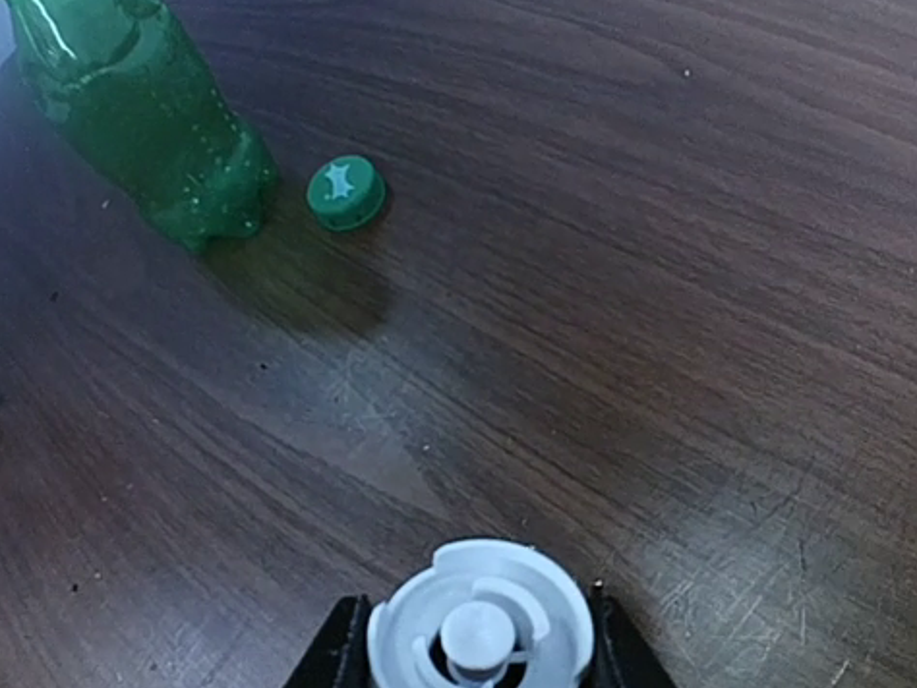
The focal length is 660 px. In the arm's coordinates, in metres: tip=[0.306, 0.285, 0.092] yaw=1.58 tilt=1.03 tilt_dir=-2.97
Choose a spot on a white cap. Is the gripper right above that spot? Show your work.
White cap: pixel (480, 644)
Going straight down, the gripper lands at: (476, 633)
Error right in the image ≈ 0.005 m
Error up in the image ≈ -0.002 m
Image right, in the arm's axes = (cos(yaw), sin(yaw)) = (cos(1.58), sin(1.58)) = (-0.009, 1.000)
Image up, in the arm's axes = (-sin(yaw), cos(yaw)) = (-1.000, -0.009)
Move = error right × image right + error up × image up = 0.005 × (-0.009, 1.000) + (-0.002) × (-1.000, -0.009) = (0.002, 0.005) m
Goal = tip + move = (0.306, 0.285) + (0.002, 0.005) = (0.308, 0.290) m
Length of the move = √(0.002² + 0.005²) = 0.005 m
Lined up (within 0.02 m)? 0.005 < 0.02, so yes
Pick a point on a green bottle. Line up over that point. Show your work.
Green bottle: pixel (111, 64)
Going straight down, the gripper lands at: (476, 633)
Error right in the image ≈ -0.114 m
Error up in the image ≈ 0.159 m
Image right, in the arm's axes = (cos(yaw), sin(yaw)) = (cos(1.58), sin(1.58)) = (-0.009, 1.000)
Image up, in the arm's axes = (-sin(yaw), cos(yaw)) = (-1.000, -0.009)
Move = error right × image right + error up × image up = -0.114 × (-0.009, 1.000) + 0.159 × (-1.000, -0.009) = (-0.158, -0.115) m
Goal = tip + move = (0.306, 0.285) + (-0.158, -0.115) = (0.148, 0.170) m
Length of the move = √((-0.158)² + (-0.115)²) = 0.195 m
Lined up already (within 0.02 m)? 0.195 ≥ 0.02, so no
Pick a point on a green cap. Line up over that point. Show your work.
Green cap: pixel (347, 190)
Going straight down, the gripper lands at: (476, 633)
Error right in the image ≈ -0.067 m
Error up in the image ≈ 0.163 m
Image right, in the arm's axes = (cos(yaw), sin(yaw)) = (cos(1.58), sin(1.58)) = (-0.009, 1.000)
Image up, in the arm's axes = (-sin(yaw), cos(yaw)) = (-1.000, -0.009)
Move = error right × image right + error up × image up = -0.067 × (-0.009, 1.000) + 0.163 × (-1.000, -0.009) = (-0.162, -0.068) m
Goal = tip + move = (0.306, 0.285) + (-0.162, -0.068) = (0.144, 0.217) m
Length of the move = √((-0.162)² + (-0.068)²) = 0.176 m
Lined up already (within 0.02 m)? 0.176 ≥ 0.02, so no
